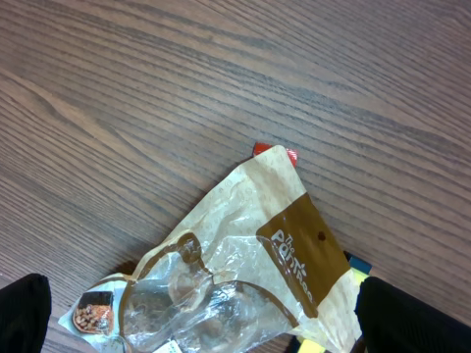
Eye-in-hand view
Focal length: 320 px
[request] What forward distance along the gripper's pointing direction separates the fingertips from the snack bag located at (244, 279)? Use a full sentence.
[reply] The snack bag located at (244, 279) lies ahead of the gripper tips, along the gripper axis, by 10.4 centimetres.
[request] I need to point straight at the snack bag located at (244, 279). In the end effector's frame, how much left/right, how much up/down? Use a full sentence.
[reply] The in-plane displacement from the gripper axis to the snack bag located at (244, 279) amounts to 2.7 centimetres to the right and 9.2 centimetres down.
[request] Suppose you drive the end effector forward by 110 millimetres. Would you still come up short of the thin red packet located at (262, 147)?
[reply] Yep.
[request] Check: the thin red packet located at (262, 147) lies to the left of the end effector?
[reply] Nope.
